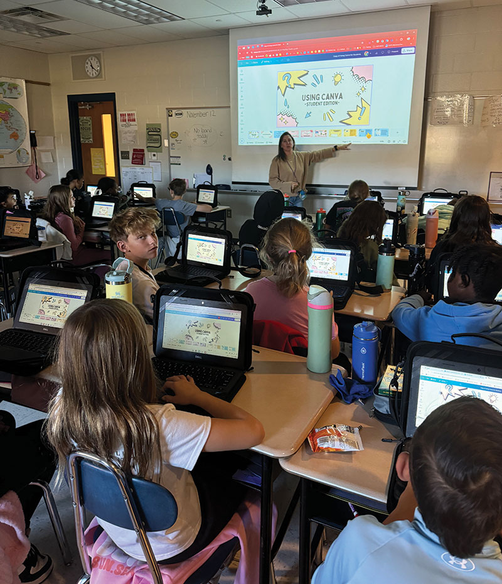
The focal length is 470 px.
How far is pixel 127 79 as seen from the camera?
7297 mm

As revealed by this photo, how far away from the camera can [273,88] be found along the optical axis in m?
6.18

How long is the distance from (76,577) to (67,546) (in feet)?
0.41

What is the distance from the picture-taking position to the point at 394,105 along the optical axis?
5.57 meters

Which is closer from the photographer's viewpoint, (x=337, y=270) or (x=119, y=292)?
(x=119, y=292)

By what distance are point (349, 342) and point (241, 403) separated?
1696 mm

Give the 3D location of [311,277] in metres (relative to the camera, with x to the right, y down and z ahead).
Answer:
(0.37, -0.09, 2.88)

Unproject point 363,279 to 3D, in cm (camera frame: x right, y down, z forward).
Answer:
(79, -9, 333)

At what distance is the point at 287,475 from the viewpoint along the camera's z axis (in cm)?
214

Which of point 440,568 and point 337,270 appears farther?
point 337,270

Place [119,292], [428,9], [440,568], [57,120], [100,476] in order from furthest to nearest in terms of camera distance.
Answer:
[57,120] > [428,9] > [119,292] > [100,476] > [440,568]

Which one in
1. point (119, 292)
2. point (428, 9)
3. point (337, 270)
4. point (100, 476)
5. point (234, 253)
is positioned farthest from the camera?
point (428, 9)

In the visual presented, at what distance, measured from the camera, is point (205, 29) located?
20.3 feet

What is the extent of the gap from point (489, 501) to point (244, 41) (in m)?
6.53

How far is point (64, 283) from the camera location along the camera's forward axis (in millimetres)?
1909

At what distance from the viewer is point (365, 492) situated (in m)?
1.13

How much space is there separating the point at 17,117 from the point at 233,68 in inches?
141

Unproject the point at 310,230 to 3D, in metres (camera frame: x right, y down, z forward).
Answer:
(0.32, -0.33, 2.50)

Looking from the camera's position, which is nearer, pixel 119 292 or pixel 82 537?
pixel 82 537

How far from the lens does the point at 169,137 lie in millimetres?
7195

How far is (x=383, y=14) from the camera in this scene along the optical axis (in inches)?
211

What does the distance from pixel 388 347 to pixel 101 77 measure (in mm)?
6713

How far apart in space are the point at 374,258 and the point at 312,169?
321 cm
